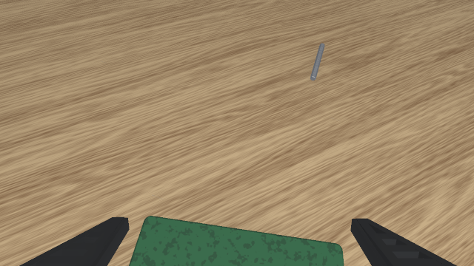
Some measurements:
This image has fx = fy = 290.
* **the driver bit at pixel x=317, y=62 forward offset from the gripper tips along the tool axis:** 0.205 meters
